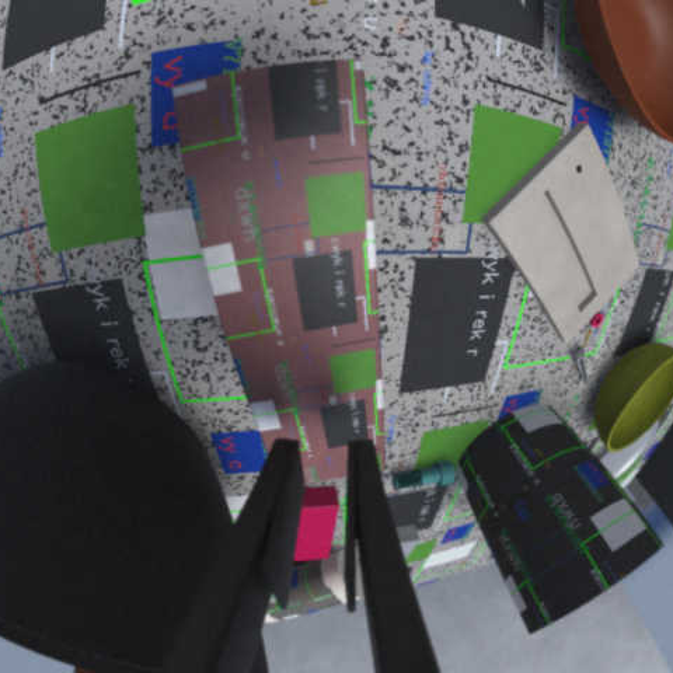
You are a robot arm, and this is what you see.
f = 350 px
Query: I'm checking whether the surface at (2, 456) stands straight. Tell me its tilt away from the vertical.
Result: 8 deg
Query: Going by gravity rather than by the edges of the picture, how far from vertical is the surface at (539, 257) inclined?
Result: 90 deg
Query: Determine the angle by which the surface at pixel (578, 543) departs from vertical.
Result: 0 deg
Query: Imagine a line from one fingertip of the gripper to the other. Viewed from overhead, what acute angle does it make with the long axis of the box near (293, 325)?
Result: 86 deg
